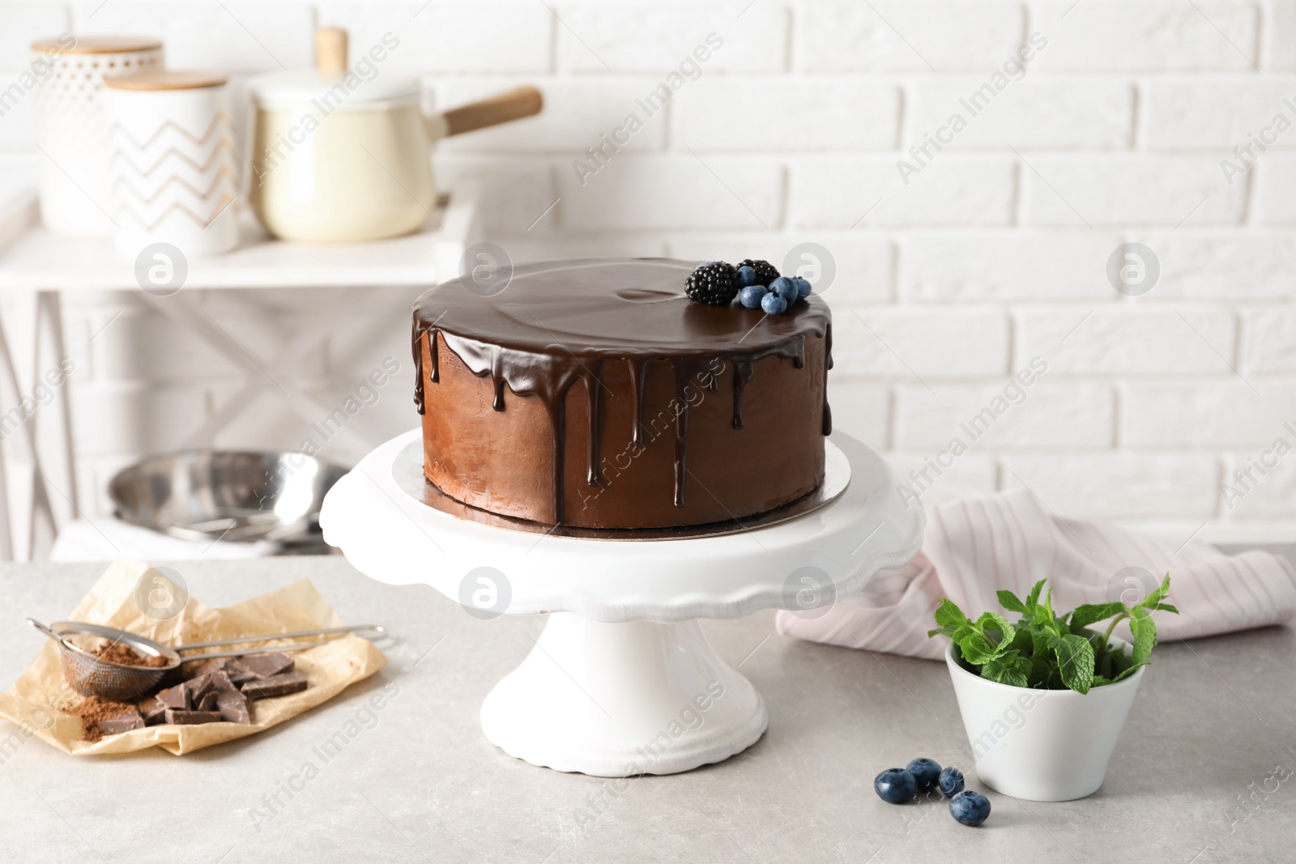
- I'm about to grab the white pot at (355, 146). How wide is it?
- 0.158 meters
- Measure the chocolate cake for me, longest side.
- 0.206 meters
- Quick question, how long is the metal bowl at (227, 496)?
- 0.172 meters
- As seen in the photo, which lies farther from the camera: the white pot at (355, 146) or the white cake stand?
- the white pot
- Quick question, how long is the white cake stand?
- 0.301 meters
